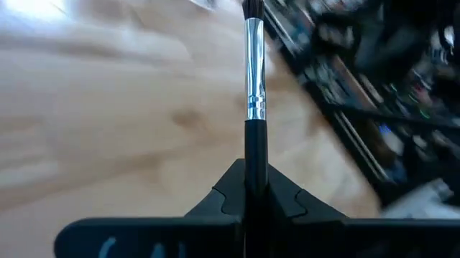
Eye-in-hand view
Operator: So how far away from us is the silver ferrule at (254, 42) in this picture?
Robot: About 3.5 inches.
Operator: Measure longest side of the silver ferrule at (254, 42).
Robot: 1.6 inches end to end.
